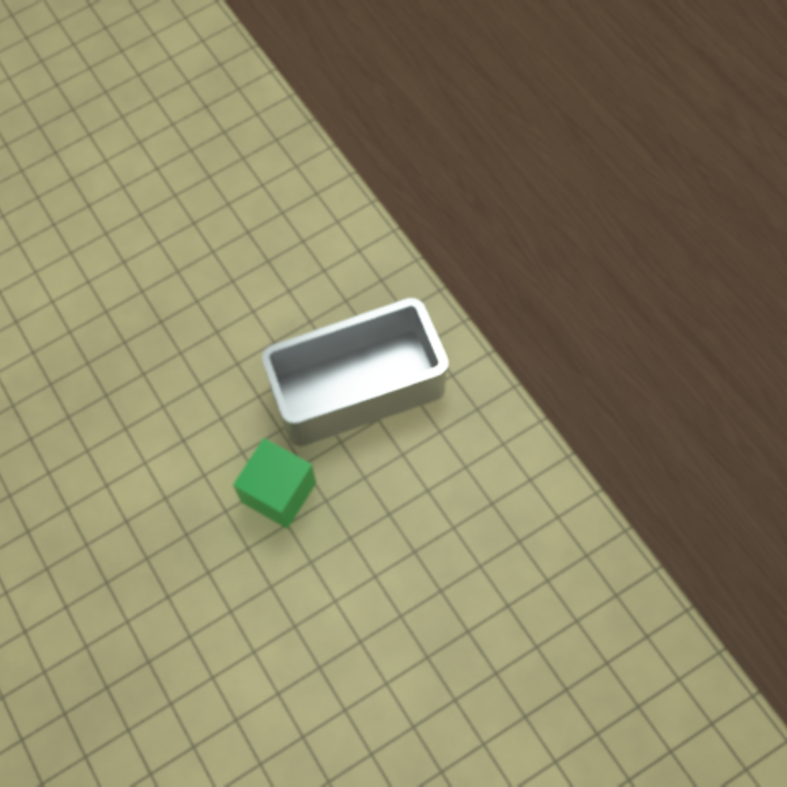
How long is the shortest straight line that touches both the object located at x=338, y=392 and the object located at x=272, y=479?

About 1.4 cm

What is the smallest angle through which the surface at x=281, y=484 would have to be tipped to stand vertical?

About 90°

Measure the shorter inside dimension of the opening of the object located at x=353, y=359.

About 4.3 cm

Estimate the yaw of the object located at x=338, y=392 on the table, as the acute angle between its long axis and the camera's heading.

About 72°

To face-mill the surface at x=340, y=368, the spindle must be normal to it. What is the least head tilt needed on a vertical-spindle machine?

About 0°

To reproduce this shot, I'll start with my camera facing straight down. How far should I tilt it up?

About 24°

